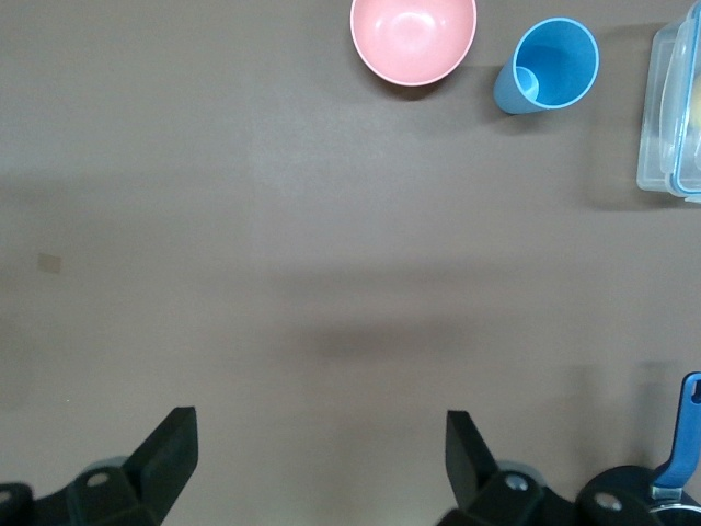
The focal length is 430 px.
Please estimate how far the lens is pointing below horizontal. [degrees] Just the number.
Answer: 81
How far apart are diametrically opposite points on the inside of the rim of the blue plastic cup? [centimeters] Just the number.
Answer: 7.7
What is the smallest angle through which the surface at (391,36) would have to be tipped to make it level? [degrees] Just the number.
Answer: 11
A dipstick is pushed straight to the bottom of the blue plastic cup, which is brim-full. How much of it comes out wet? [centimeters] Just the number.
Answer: 10.1
